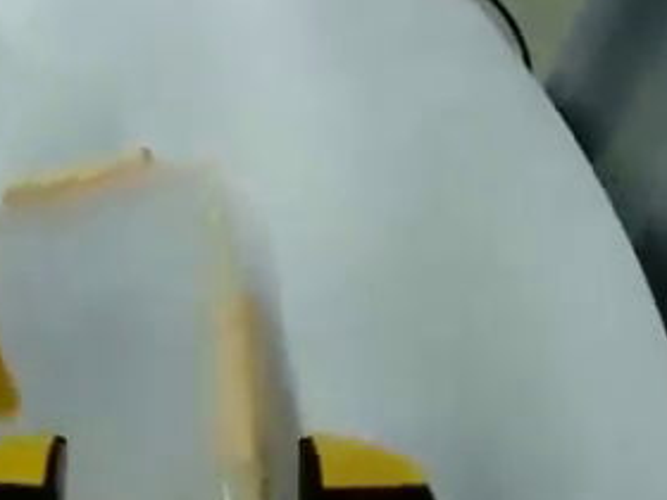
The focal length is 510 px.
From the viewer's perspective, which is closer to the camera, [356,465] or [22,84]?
[356,465]

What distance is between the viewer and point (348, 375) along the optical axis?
0.637 feet

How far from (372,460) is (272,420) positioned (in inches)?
3.56

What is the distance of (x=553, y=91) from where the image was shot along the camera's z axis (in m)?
0.255

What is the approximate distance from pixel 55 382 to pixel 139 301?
5.6 cm

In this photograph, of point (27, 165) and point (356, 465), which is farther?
point (27, 165)

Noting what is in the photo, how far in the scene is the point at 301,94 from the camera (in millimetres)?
268

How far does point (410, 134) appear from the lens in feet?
0.807

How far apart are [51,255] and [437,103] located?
0.725 feet

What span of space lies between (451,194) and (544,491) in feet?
0.440

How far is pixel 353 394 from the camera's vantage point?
19.1cm

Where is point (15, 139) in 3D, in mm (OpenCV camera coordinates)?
(-215, -76, 288)

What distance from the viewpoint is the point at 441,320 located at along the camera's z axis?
20.0 centimetres

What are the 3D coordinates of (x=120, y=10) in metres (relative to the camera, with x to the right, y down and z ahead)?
(-0.163, -0.195, 0.345)

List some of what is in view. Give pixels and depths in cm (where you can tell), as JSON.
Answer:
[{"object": "white table", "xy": [387, 165], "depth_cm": 23.9}, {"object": "clear plastic food container", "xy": [110, 427]}, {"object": "yellow latch", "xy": [79, 182]}]

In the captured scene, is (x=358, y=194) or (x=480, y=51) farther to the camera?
(x=480, y=51)

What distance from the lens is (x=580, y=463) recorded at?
166 millimetres

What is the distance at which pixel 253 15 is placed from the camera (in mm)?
311
